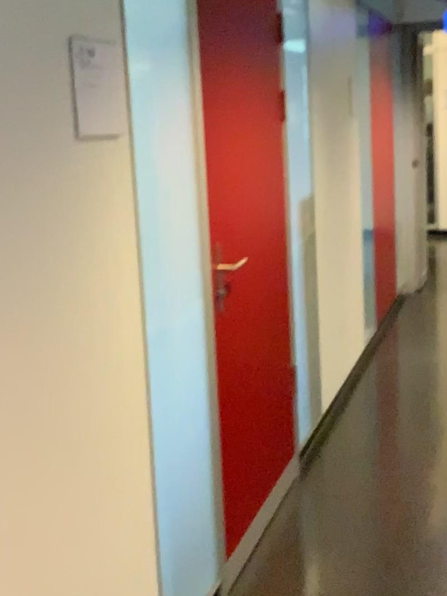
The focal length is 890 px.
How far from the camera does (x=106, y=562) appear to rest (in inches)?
83.2

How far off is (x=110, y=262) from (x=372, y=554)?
5.27ft

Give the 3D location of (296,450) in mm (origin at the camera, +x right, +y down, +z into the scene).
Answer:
(319, 652, 3886)

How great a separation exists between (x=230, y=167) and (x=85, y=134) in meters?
1.03

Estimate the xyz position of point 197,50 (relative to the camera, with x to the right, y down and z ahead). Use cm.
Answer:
(-8, -73, 262)

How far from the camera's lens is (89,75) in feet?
6.43

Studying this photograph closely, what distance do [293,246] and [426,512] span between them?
1178 mm

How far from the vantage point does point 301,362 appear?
389cm

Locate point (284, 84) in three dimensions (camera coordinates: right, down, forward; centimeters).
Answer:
(25, -87, 356)

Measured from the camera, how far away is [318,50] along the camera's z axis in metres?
4.05

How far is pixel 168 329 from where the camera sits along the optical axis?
2.47 m

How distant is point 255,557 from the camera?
3149 mm

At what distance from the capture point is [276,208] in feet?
11.3

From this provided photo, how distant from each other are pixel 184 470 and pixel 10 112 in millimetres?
1302

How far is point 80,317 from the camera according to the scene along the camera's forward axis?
1.96 metres

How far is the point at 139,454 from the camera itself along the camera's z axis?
2.26m
